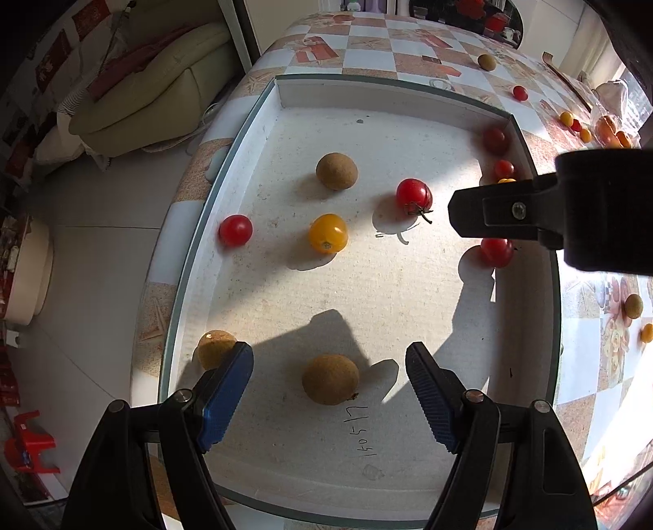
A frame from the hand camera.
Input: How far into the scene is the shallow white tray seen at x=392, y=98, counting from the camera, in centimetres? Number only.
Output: 16.6
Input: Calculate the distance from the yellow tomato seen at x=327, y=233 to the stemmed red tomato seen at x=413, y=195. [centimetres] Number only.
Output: 5.4
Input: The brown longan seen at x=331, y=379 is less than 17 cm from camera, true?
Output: Yes.
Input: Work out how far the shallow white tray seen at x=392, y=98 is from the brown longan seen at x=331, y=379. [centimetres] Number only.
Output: 21.1
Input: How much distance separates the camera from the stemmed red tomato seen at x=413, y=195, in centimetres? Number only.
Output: 13.2
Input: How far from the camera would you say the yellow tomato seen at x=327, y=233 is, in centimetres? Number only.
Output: 13.2
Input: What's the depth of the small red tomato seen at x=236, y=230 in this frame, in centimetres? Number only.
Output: 14.1
